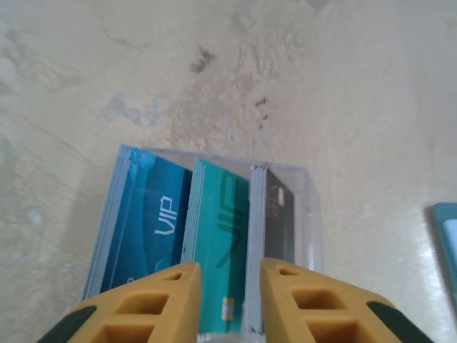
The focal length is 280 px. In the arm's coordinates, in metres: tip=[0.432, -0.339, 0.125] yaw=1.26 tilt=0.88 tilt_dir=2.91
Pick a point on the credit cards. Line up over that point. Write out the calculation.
Credit cards: pixel (222, 229)
Where the gripper would land: (238, 280)
Gap right in the picture ≈ -0.008 m
Gap up in the picture ≈ 0.027 m
Picture right, in the arm's axes = (cos(yaw), sin(yaw)) = (cos(1.26), sin(1.26)) = (0.306, 0.952)
Picture up, in the arm's axes = (-sin(yaw), cos(yaw)) = (-0.952, 0.306)
Move = gap right × picture right + gap up × picture up = -0.008 × (0.306, 0.952) + 0.027 × (-0.952, 0.306) = (-0.028, 0.001) m
Goal = tip + move = (0.432, -0.339) + (-0.028, 0.001) = (0.404, -0.338) m
Length of the move = √((-0.028)² + 0.001²) = 0.028 m
Lined up before moving (within 0.02 m)? 0.028 ≥ 0.02, so no
